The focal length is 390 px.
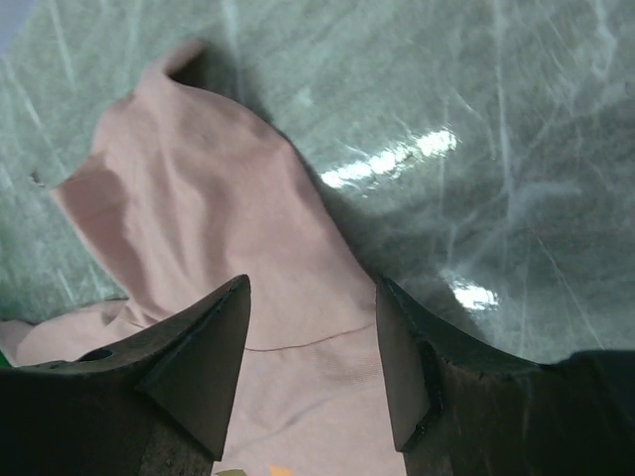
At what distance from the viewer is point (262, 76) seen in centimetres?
17.6

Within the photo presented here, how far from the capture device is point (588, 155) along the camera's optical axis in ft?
0.399

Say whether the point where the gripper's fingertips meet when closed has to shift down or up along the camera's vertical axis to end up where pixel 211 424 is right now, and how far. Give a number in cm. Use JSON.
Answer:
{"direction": "down", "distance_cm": 3.0}

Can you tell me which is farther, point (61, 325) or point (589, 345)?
point (61, 325)

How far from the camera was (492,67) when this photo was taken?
0.419 feet

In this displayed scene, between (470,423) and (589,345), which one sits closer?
(470,423)

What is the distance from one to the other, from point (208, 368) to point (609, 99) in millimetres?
137

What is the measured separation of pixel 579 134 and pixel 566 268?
0.149 ft

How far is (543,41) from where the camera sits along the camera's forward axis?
11.9 cm

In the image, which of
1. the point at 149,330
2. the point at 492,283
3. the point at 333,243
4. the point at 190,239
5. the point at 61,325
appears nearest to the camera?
the point at 149,330

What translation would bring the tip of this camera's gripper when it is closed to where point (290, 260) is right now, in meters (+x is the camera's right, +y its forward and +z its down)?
(-0.013, 0.049, -0.006)

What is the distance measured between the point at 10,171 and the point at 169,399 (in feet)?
1.258

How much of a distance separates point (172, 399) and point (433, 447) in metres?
0.050

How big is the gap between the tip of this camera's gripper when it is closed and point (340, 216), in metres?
0.041

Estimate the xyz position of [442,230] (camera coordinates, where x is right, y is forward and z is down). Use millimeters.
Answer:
(46, 154, -2)

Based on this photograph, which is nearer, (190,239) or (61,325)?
(190,239)

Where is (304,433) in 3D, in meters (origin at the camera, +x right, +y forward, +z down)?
(-0.013, 0.237, 0.121)

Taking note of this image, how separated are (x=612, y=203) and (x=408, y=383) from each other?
0.091 metres

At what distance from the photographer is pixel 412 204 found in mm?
157

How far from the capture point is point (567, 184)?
12.7cm

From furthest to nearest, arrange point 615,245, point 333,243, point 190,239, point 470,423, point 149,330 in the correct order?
point 190,239, point 333,243, point 615,245, point 149,330, point 470,423

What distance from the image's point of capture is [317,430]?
9.06 inches

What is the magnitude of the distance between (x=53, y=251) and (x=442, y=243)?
1.161 ft

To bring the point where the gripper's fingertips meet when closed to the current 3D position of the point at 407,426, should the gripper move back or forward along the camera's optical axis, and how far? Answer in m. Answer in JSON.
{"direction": "back", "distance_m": 0.060}

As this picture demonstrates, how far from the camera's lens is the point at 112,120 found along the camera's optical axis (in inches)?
8.79

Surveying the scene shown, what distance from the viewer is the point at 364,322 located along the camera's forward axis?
187 millimetres

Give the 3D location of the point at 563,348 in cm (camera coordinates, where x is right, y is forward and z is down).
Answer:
(8.8, 14.3, 4.2)
